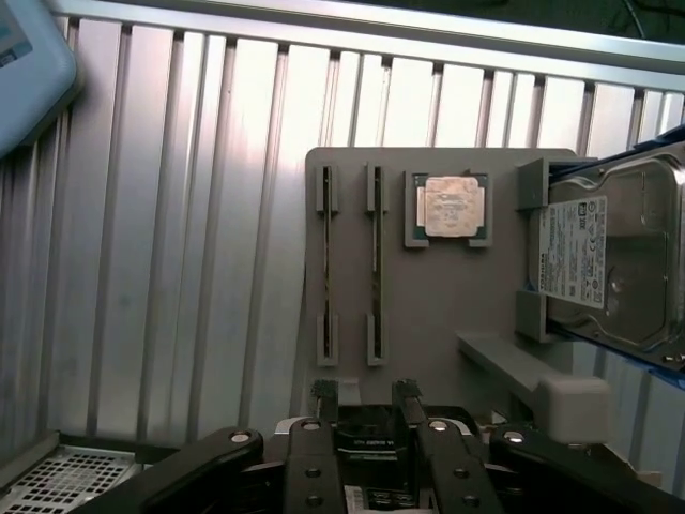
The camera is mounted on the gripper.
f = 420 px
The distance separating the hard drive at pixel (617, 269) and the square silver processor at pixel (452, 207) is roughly 11.8 cm.
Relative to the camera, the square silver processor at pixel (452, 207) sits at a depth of 30.6 cm.
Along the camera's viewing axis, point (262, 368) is 33.0 cm out.
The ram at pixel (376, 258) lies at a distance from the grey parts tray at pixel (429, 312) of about 6.0 cm.
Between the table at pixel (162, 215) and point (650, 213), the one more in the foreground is point (650, 213).
